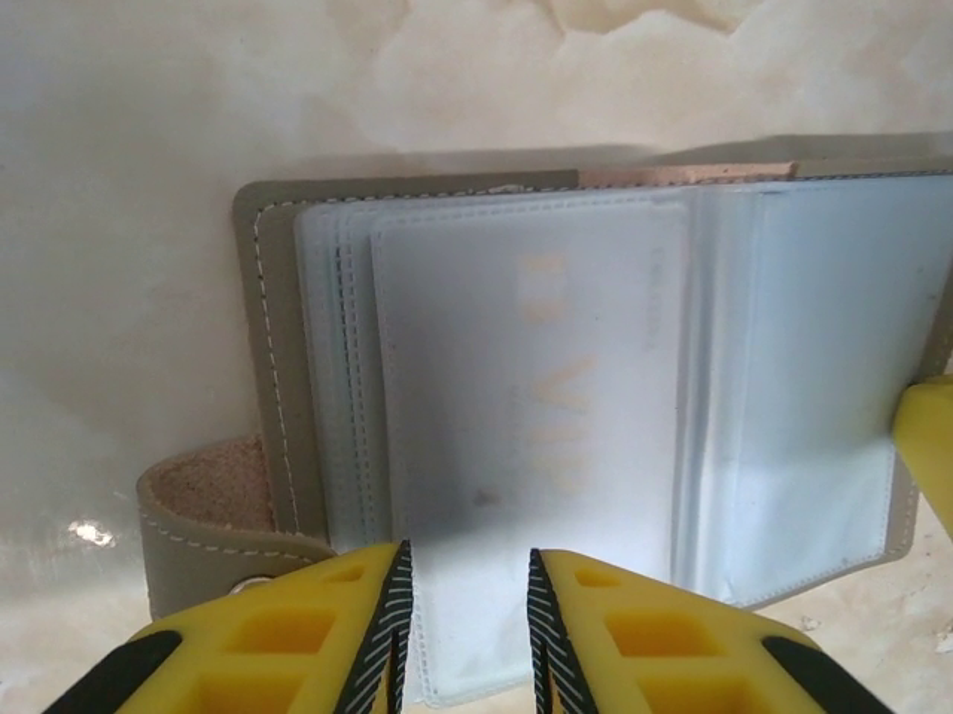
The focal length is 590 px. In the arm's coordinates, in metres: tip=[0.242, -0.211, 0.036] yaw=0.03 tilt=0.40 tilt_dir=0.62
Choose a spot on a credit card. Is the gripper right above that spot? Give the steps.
Credit card: at (551, 372)
Going straight down, the gripper lands at: (447, 535)
Error right in the picture: about 0.019 m
Error up in the picture: about 0.029 m
Picture right, in the arm's axes = (cos(yaw), sin(yaw)) = (cos(0.03), sin(0.03)) = (1.000, 0.030)
Picture up, in the arm's axes = (-sin(yaw), cos(yaw)) = (-0.030, 1.000)
Move = error right * picture right + error up * picture up = 0.019 * (1.000, 0.030) + 0.029 * (-0.030, 1.000) = (0.018, 0.030) m
Goal = tip + move = (0.242, -0.211) + (0.018, 0.030) = (0.260, -0.181) m
Distance to move = sqrt(0.018^2 + 0.030^2) = 0.035 m
Lined up (within 0.02 m)? 0.035 >= 0.02, so no
